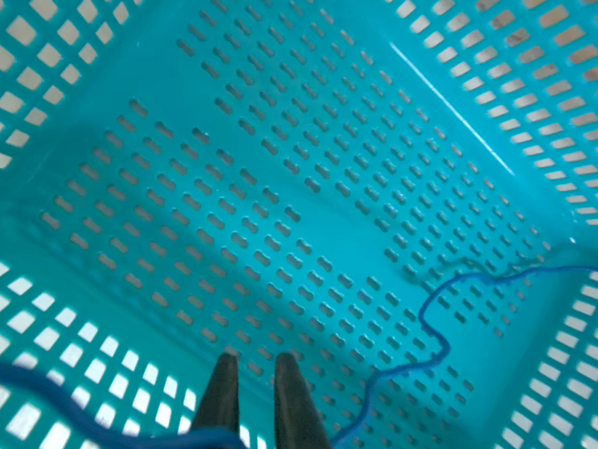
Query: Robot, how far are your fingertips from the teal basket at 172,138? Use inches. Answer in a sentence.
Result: The separation between the fingertips and the teal basket at 172,138 measures 4.2 in.
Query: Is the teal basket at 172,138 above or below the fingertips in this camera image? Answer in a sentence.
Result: The teal basket at 172,138 appears above the fingertips in the camera image.
